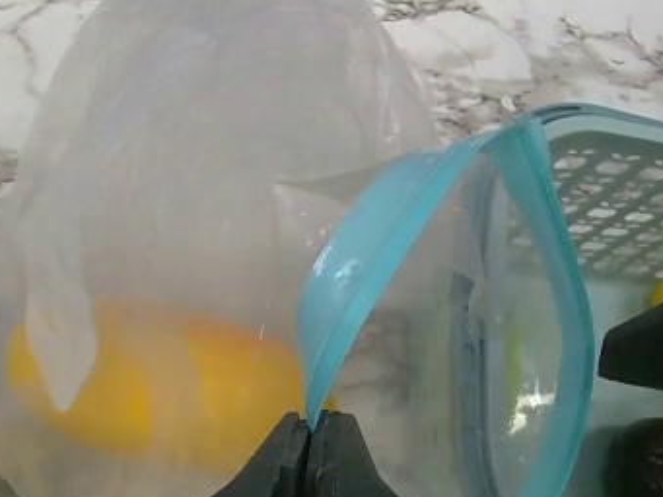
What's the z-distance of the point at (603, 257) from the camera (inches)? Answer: 17.4 inches
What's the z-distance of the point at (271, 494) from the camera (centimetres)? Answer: 9.6 centimetres
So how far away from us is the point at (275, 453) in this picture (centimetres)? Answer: 11.5 centimetres
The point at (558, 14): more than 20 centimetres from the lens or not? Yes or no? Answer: Yes
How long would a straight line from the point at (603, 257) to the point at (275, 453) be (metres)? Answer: 0.368 metres
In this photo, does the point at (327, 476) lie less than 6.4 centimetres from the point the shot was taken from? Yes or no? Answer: No
